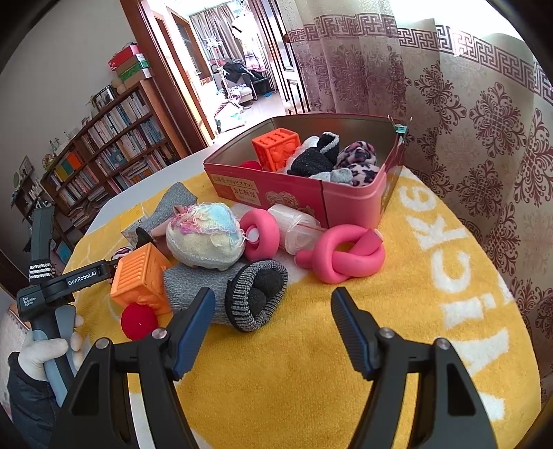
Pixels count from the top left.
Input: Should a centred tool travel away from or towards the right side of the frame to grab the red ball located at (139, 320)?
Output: away from
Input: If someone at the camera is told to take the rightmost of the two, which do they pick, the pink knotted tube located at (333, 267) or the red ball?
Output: the pink knotted tube
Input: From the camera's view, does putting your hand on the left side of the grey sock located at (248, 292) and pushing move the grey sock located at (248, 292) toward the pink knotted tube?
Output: yes
